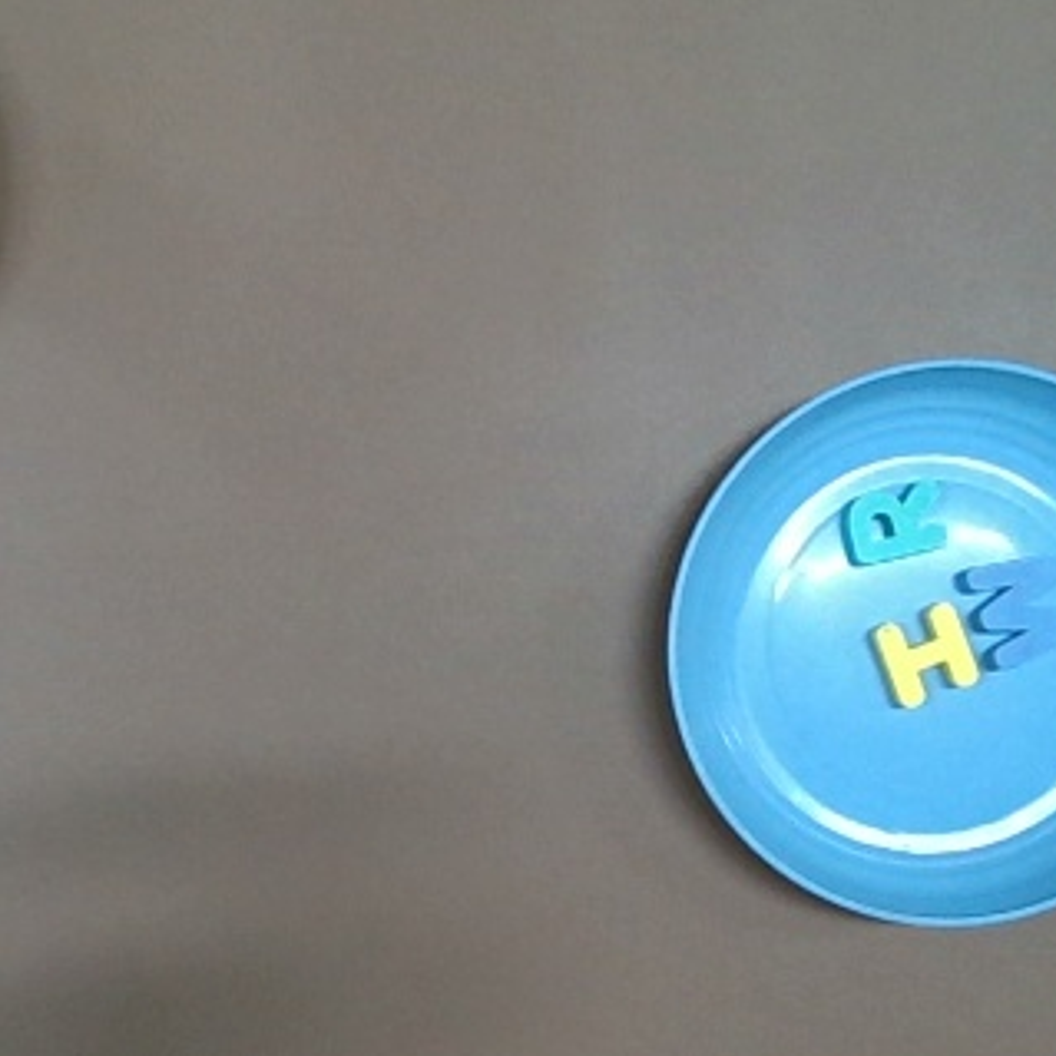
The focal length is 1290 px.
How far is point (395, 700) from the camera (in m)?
0.481
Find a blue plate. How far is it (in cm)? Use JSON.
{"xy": [958, 624], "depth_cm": 46.0}
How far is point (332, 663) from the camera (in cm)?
48.1
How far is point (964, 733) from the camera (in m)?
0.463
